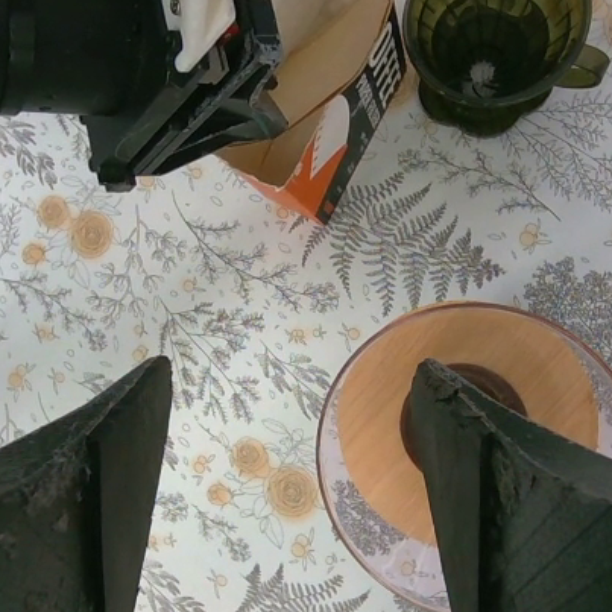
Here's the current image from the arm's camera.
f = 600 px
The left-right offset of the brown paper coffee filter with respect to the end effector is 10.2 cm right.
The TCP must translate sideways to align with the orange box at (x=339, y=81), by 2.5 cm right.
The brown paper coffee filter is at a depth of 28.0 cm.
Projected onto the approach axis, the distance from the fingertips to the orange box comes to 19.7 cm.
